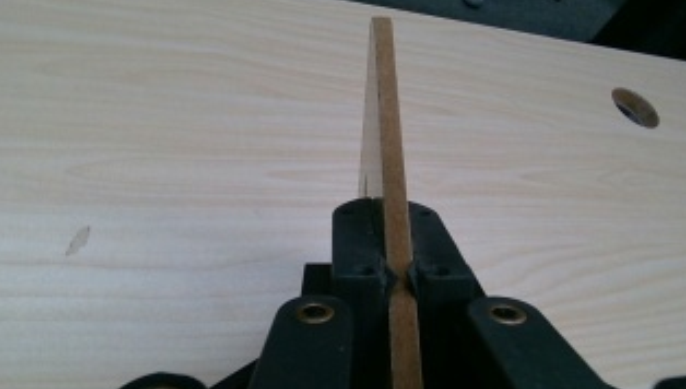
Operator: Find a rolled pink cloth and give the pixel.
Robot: I can't tell, because I don't see any rolled pink cloth.
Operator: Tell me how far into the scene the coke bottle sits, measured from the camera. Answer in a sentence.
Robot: I don't see any coke bottle in this image.
Operator: Can you see a thin wooden board?
Robot: yep
